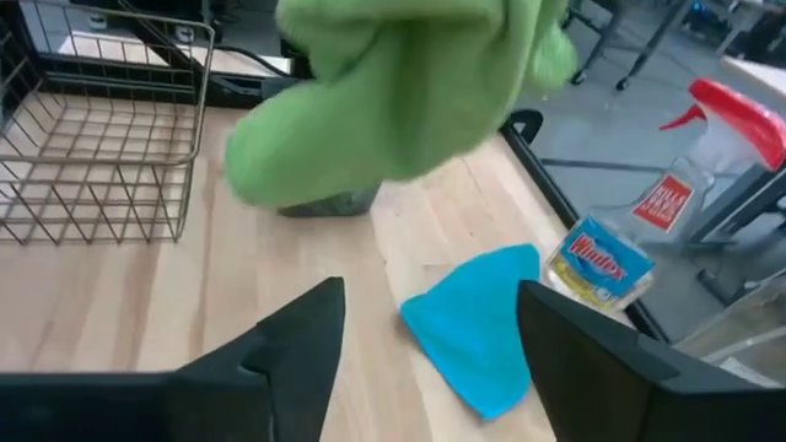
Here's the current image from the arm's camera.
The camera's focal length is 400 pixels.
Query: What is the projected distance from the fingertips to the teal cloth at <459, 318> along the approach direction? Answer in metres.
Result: 0.244
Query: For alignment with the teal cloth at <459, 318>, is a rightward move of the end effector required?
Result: Yes.
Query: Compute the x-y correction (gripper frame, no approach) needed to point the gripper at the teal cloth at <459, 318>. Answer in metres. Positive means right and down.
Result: (0.052, 0.174)
